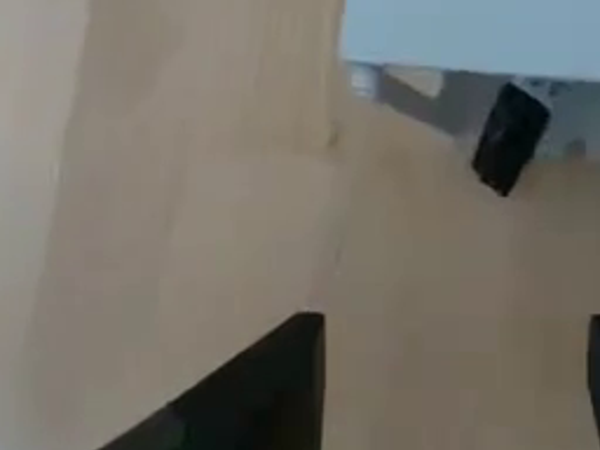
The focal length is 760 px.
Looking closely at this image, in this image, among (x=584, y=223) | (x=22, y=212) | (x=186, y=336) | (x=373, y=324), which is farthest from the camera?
(x=22, y=212)

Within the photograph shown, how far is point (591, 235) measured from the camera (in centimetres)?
13.9

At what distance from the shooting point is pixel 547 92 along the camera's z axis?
13.3cm

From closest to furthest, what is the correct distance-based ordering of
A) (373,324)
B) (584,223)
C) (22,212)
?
(584,223)
(373,324)
(22,212)

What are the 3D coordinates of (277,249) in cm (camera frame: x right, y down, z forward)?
(-0.5, 0.6, 17.7)

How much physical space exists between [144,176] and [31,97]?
50 millimetres

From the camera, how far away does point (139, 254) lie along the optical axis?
199mm

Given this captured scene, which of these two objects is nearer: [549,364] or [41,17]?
[549,364]

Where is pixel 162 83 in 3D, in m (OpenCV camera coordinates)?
(-0.034, -0.036, 0.198)

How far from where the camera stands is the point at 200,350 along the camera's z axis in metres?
0.187

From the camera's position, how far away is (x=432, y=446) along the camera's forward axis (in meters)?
0.154

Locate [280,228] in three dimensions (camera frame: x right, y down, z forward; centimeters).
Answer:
(-0.4, 0.1, 17.7)

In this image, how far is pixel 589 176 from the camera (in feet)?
0.458

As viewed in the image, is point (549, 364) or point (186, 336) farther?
point (186, 336)

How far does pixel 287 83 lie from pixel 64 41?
3.03 inches

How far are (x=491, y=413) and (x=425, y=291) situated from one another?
28 millimetres

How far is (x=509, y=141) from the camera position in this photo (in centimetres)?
13.5

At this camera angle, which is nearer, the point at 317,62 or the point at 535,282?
the point at 535,282

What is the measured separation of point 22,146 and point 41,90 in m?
0.017

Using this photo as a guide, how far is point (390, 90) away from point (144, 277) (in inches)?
3.98

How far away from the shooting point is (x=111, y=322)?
0.203 meters

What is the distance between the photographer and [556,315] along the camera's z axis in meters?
0.141

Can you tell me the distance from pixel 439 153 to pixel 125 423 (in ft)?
0.349
